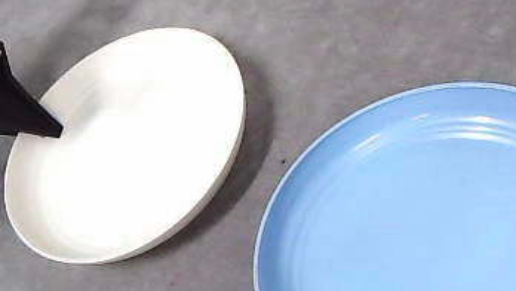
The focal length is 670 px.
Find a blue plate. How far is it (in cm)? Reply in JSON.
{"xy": [452, 245], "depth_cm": 36.3}
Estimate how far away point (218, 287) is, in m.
0.42
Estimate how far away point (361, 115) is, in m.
0.40
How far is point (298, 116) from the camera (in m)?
0.45
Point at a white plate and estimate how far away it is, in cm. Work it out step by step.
Pixel: (150, 109)
Endpoints: (29, 246), (225, 49)
Apparent span = √((225 − 29)² + (246 − 49)²) = 278 px
Physical span ≈ 19.4 cm
Distance from the camera = focal length × physical span / apparent span = 670 × 19.4 / 278 = 46.8 cm
